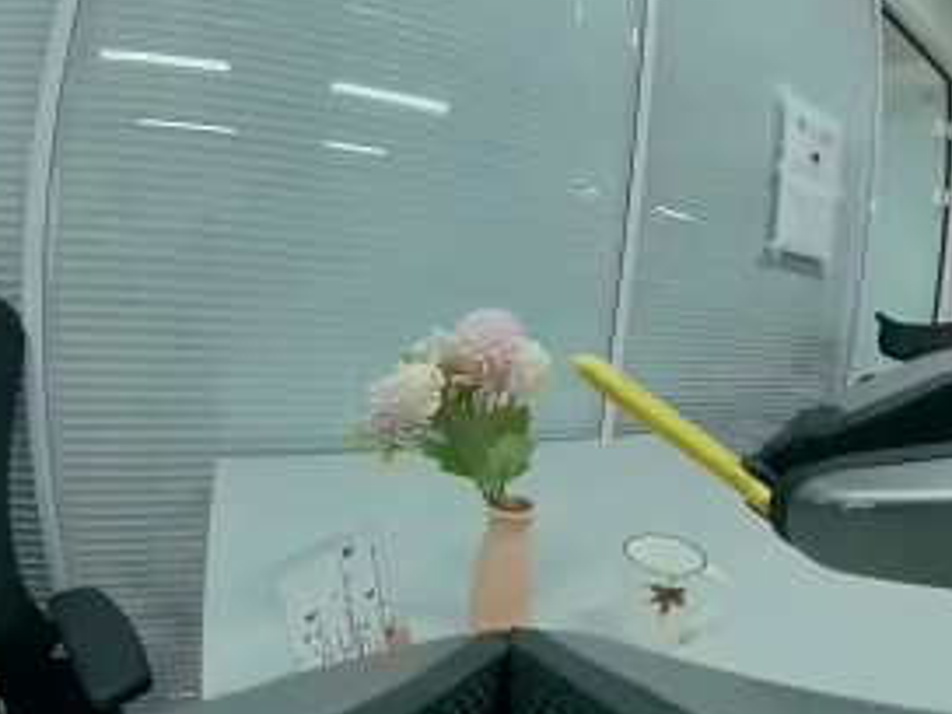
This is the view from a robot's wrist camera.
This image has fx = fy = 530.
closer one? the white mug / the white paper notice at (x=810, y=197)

the white mug

